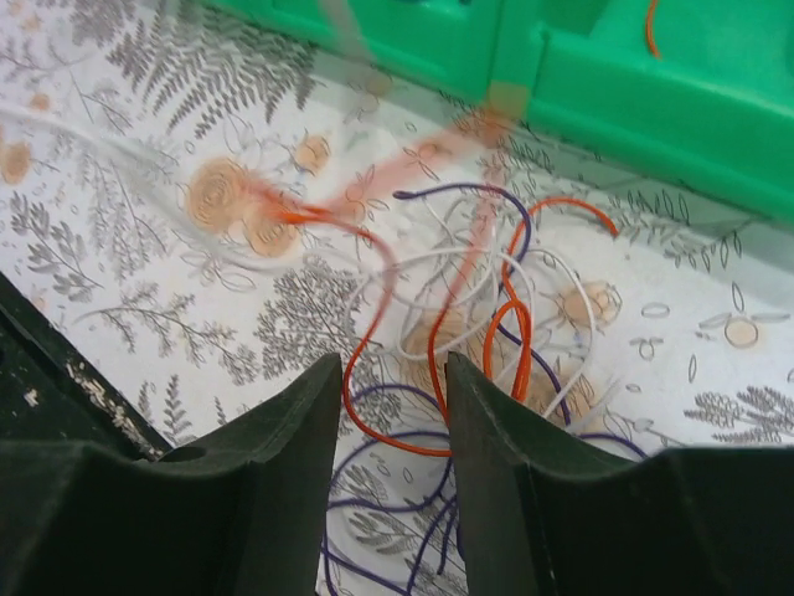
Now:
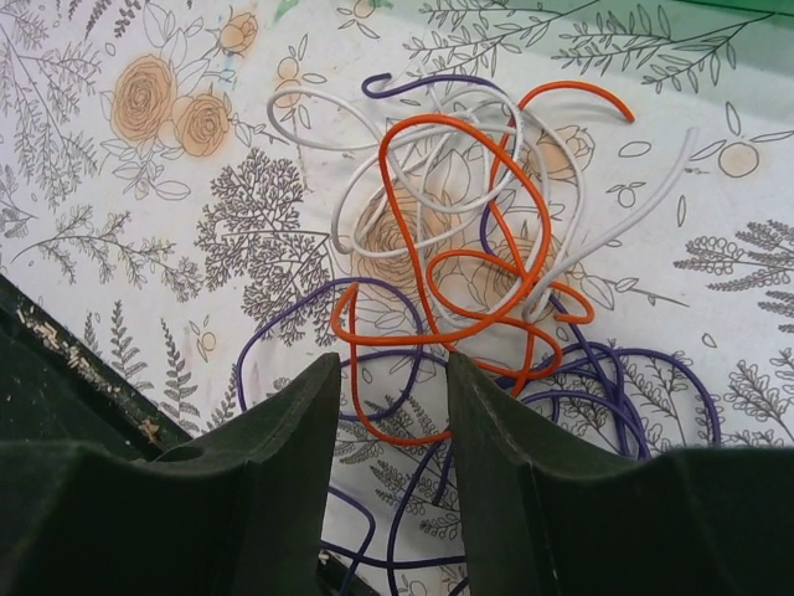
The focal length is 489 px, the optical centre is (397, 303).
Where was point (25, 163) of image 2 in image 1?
[96, 235]
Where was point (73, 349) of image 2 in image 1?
[119, 409]
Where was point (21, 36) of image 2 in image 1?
[106, 122]
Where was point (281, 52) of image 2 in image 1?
[349, 176]
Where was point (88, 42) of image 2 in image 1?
[169, 138]
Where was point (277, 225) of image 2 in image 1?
[334, 329]
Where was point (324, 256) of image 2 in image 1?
[376, 363]
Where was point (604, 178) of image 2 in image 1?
[629, 331]
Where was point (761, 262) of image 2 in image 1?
[757, 421]
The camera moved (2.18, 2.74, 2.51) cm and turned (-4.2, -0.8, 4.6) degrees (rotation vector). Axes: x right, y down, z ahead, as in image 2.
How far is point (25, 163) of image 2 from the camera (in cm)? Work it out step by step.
Same point in image 1: (96, 235)
Lens distortion: small
With the camera's turn undone = (96, 235) rotated by (4.2, 0.8, -4.6) degrees = (96, 223)
Disparity in x = 96 - 25 = 71 px
Pixels from centre = 96 - 397 = -301 px
Depth = (focal length * move right - pixels from centre * move ahead) / disparity = (489 * 2.18 - (-301) * 2.51) / 71 = (1066.02 - (-755.51)) / 71 = 1821.53 / 71 = 25.7 cm
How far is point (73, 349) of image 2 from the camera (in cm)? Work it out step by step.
Same point in image 1: (119, 409)
Lens distortion: small
With the camera's turn undone = (119, 409) rotated by (4.2, 0.8, -4.6) degrees = (140, 392)
Disparity in x = 140 - 73 = 67 px
Pixels from centre = 140 - 397 = -257 px
Depth = (focal length * move right - pixels from centre * move ahead) / disparity = (489 * 2.18 - (-257) * 2.51) / 67 = (1066.02 - (-645.07)) / 67 = 1711.09 / 67 = 25.5 cm
